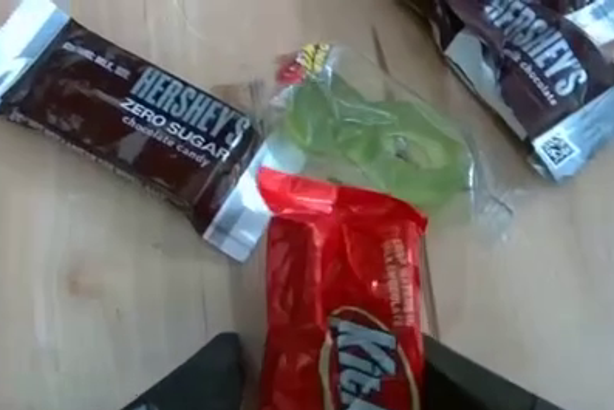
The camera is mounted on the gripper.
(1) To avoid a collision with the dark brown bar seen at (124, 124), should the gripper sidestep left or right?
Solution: Right
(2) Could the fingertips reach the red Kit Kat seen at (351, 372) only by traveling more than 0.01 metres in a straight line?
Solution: Yes
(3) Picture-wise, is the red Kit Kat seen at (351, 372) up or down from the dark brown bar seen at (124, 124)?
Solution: Down
